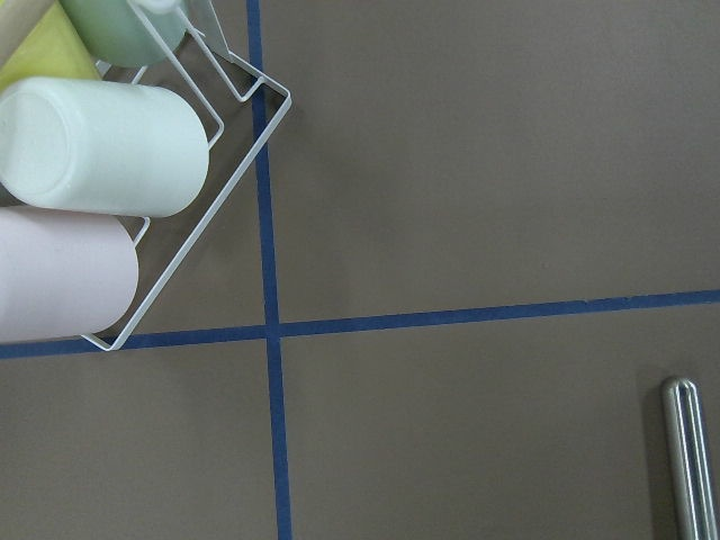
Camera distance of pixel 21,79? Tell me briefly. I'd estimate 9.1 in.
Estimate how far pixel 60,198 lies from pixel 21,79 in the physical scene. Tell me briefly. About 2.1 in apart.
For the log: distance between pixel 173,329 and pixel 339,72? Tell me briefly. Just about 9.0 in.
depth from camera for pixel 60,198
Tell me briefly. Roughly 9.2 in.
Compute the depth of pixel 393,237 in camera coordinates. Tell me briefly. Its depth is about 15.4 in.
From where this photo was taken, how far away is pixel 339,72? Tell me briefly. About 15.8 in from the camera.
